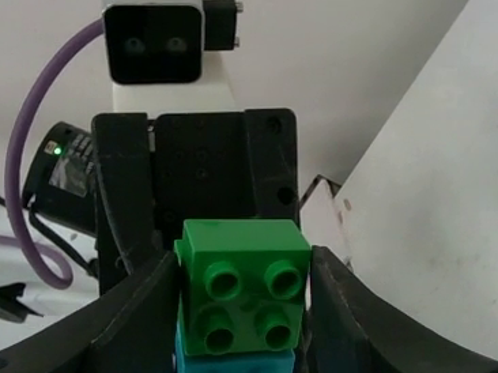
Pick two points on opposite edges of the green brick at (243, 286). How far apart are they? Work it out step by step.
Physical size: about 3.5 cm
Endpoints: (241, 219), (245, 351)
Size in pixels = sqrt((245 - 241)^2 + (351 - 219)^2) = 132 px
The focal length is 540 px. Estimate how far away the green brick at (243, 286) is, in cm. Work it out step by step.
Depth = focal length * physical size / size in pixels = 540 * 3.5 / 132 = 14.3 cm
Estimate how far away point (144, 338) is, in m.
0.099
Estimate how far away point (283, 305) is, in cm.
14.2
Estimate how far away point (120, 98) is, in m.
0.244
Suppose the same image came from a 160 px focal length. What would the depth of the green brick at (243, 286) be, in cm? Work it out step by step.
Depth = focal length * physical size / size in pixels = 160 * 3.5 / 132 = 4.2 cm
